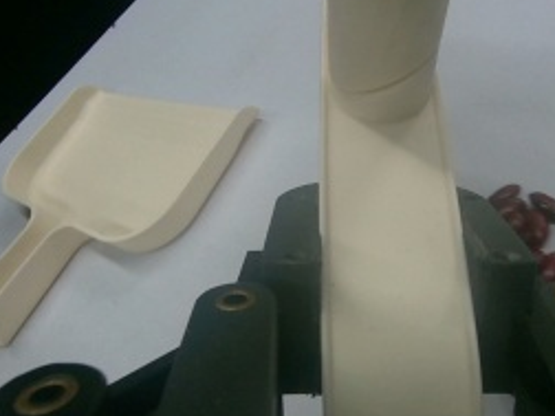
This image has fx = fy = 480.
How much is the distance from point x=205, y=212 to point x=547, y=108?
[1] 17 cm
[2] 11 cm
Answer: 1
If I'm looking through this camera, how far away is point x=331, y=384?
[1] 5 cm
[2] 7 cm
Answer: 2
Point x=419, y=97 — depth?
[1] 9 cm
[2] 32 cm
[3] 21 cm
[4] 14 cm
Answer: 1
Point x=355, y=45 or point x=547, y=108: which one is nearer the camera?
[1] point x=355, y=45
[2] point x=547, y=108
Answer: 1
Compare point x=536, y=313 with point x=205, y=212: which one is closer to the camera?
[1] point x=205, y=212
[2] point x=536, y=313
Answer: 2
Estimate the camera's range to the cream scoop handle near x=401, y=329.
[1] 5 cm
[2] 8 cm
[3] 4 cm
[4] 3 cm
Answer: 2
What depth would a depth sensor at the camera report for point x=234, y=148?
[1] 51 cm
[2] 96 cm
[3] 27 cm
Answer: 3
